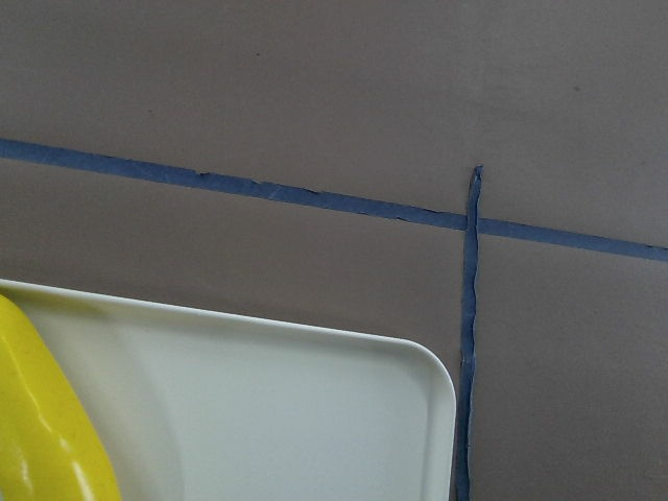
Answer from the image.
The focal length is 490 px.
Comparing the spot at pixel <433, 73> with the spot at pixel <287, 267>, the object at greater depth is the spot at pixel <433, 73>.
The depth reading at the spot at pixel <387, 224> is 290 millimeters.
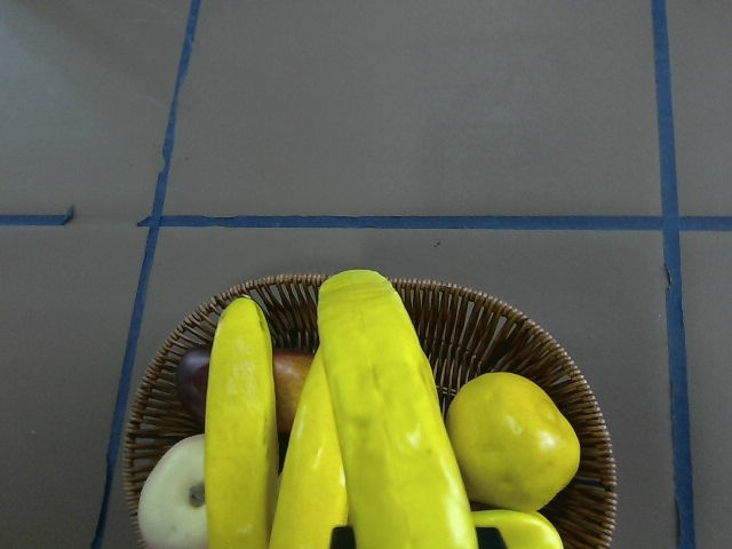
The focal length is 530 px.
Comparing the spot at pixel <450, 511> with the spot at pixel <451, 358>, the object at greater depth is the spot at pixel <451, 358>.
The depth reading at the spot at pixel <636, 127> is 384 millimeters.
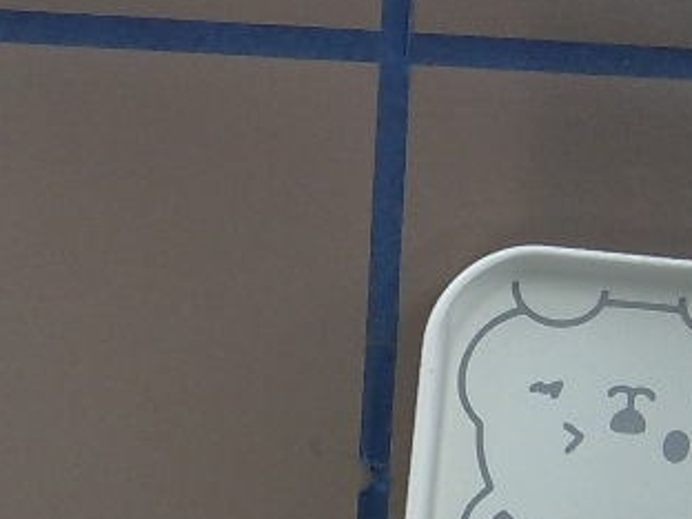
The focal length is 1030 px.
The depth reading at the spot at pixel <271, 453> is 328 millimeters.
